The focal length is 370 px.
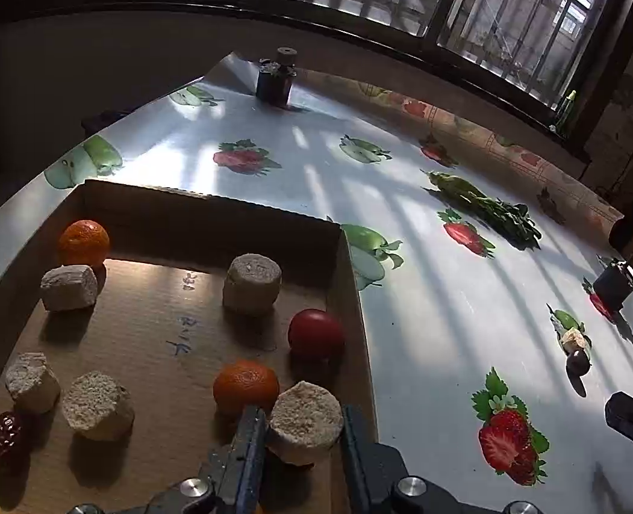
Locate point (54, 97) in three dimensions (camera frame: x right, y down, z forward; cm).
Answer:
(-107.5, -73.3, 117.4)

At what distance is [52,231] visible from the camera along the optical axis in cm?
19.8

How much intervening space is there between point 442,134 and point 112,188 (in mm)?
571

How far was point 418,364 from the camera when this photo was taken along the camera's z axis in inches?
9.30

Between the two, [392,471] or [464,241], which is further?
[464,241]

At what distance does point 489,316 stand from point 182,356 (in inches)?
10.05

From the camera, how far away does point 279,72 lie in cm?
54.6

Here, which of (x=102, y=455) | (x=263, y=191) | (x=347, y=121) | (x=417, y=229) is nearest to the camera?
(x=102, y=455)

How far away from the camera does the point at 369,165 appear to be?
18.52 inches

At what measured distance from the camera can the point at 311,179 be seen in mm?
391

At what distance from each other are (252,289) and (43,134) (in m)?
1.710

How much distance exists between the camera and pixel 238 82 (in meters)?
0.571

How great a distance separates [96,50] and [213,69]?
98.2 centimetres

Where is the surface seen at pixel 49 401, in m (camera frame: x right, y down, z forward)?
(-0.130, 0.064, 0.135)

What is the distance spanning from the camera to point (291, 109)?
0.571 m

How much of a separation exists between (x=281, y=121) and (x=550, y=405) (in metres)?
0.478

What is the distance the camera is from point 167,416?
158 mm

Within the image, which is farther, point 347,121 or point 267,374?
point 347,121

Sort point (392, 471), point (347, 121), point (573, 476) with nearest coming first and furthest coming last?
1. point (392, 471)
2. point (573, 476)
3. point (347, 121)

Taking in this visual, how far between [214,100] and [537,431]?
56.5 centimetres

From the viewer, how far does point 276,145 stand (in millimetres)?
436

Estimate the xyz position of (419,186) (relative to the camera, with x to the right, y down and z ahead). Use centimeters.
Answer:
(13.4, -9.5, 46.9)

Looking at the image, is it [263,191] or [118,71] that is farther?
[118,71]
